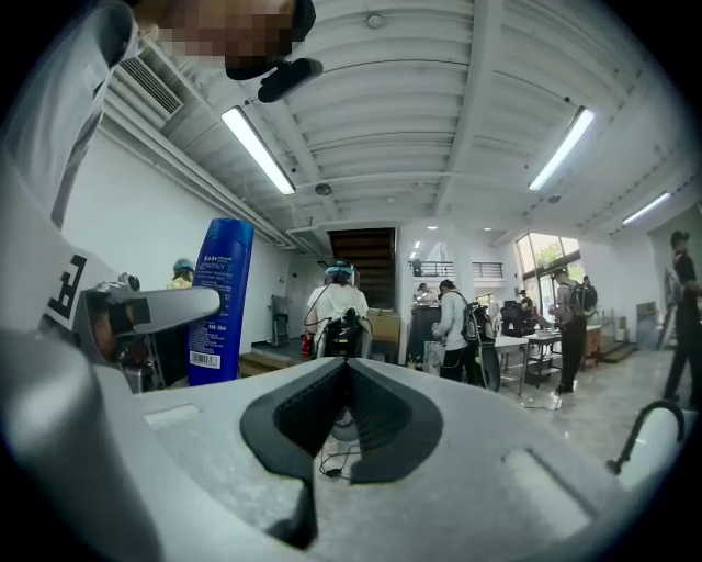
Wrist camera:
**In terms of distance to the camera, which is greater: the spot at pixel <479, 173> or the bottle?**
the spot at pixel <479, 173>

